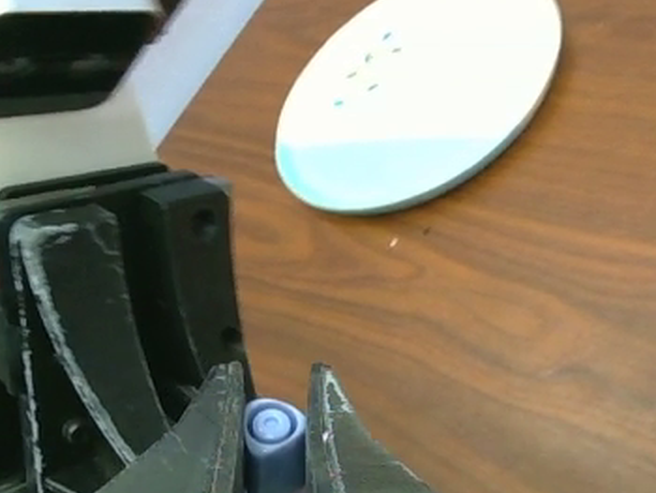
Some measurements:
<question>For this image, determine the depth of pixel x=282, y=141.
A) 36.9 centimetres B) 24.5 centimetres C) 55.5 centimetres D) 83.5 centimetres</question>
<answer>C) 55.5 centimetres</answer>
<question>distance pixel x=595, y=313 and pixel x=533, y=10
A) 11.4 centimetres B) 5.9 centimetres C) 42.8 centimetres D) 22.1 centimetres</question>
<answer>D) 22.1 centimetres</answer>
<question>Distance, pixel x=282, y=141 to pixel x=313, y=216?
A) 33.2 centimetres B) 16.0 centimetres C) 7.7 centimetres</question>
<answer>C) 7.7 centimetres</answer>
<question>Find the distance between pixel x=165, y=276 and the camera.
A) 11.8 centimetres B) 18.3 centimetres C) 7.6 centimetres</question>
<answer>B) 18.3 centimetres</answer>
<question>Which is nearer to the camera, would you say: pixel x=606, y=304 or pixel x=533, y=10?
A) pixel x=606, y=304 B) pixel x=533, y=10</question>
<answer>A) pixel x=606, y=304</answer>
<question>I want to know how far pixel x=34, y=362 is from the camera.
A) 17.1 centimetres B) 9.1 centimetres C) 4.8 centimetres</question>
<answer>A) 17.1 centimetres</answer>
